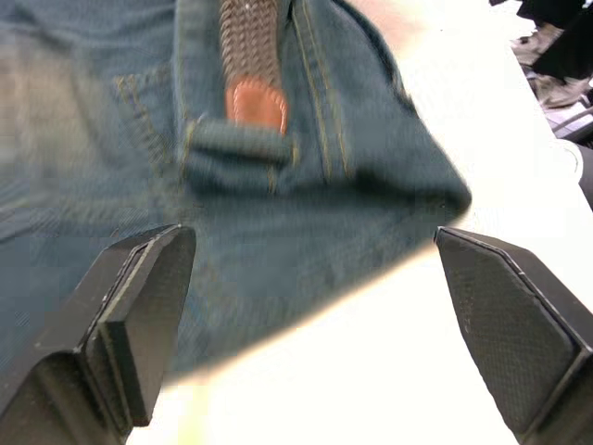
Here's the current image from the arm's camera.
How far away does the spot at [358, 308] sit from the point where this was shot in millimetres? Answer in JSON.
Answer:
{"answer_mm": 186}
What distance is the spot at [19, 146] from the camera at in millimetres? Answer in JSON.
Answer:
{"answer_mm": 217}
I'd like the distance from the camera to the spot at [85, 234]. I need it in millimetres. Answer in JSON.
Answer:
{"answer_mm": 189}
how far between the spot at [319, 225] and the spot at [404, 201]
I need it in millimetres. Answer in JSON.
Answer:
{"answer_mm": 49}
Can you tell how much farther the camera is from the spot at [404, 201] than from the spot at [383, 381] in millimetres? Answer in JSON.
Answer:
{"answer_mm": 28}
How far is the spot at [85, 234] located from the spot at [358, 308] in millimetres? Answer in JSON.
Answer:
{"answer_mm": 146}
